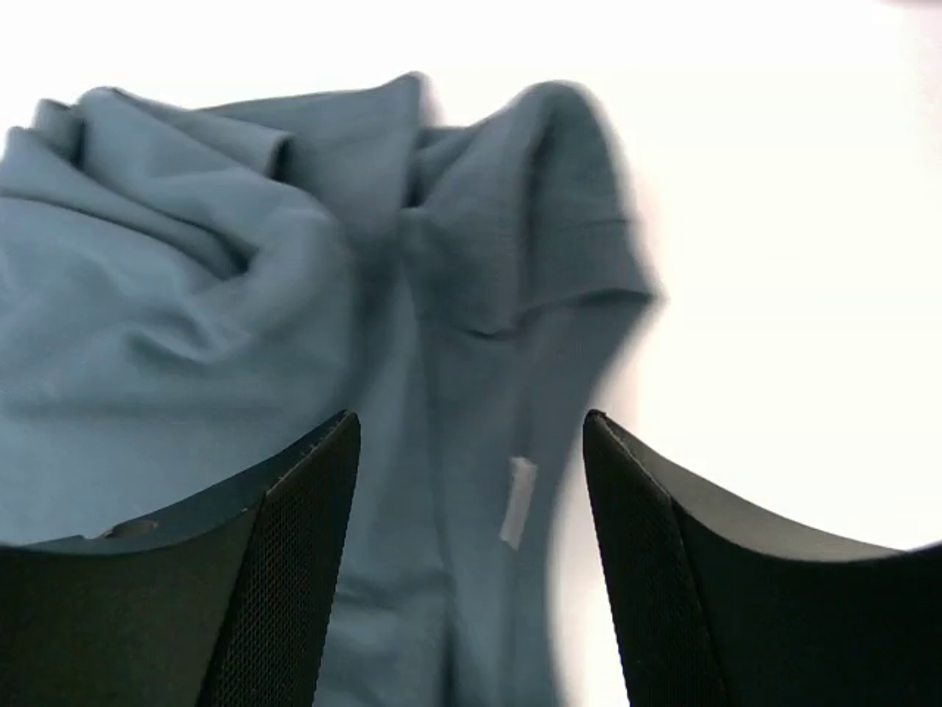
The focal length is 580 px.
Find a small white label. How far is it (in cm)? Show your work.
Location: (521, 467)
Opposite edges: (513, 546), (524, 459)
Apparent span = √((524 − 513)² + (546 − 459)²) = 88 px
Physical span ≈ 2.9 cm
Depth = focal length × physical span ÷ apparent span = 580 × 2.9 ÷ 88 = 19.1 cm
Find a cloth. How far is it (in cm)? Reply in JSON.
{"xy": [227, 276], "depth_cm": 17.7}
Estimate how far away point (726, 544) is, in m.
0.071
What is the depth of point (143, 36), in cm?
24.9
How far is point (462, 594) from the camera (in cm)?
18.8
